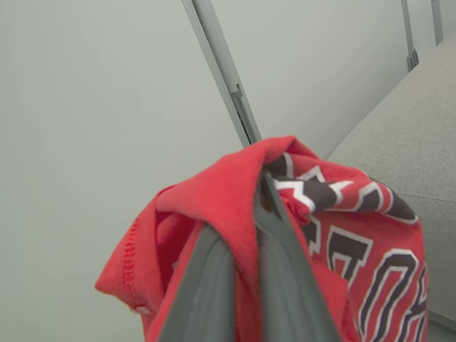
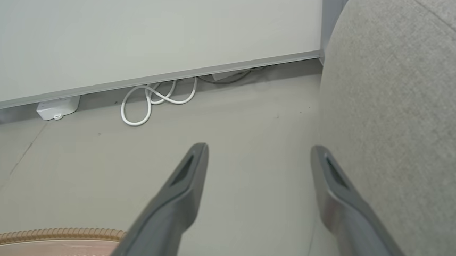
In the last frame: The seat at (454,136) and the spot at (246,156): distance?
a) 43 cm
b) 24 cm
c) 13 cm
a) 43 cm
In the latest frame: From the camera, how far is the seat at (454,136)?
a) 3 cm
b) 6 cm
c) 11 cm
c) 11 cm
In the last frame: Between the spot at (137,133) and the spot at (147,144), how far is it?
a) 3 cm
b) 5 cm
b) 5 cm
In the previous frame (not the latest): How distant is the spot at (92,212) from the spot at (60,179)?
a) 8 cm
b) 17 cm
a) 8 cm
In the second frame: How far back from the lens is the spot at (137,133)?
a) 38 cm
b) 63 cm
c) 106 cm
b) 63 cm
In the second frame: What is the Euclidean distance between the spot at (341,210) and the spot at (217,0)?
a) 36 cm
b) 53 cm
b) 53 cm
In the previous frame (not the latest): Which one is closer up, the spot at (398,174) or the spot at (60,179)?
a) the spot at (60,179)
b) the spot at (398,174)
b) the spot at (398,174)
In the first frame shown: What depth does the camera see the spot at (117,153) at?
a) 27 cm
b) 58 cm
b) 58 cm
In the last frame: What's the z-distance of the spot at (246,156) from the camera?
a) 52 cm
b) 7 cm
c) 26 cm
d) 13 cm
a) 52 cm
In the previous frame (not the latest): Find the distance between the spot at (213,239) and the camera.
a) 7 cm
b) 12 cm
a) 7 cm
